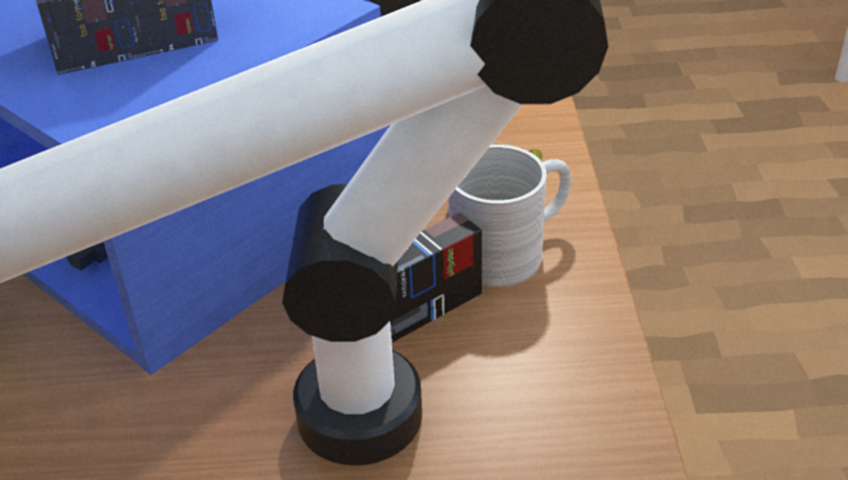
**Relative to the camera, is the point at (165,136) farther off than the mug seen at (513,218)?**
Nope.

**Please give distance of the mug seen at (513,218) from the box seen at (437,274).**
7.3 cm.

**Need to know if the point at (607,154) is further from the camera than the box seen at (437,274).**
Yep.

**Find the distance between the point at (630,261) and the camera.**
188.8 cm.

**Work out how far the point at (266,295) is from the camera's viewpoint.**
86.5 cm.

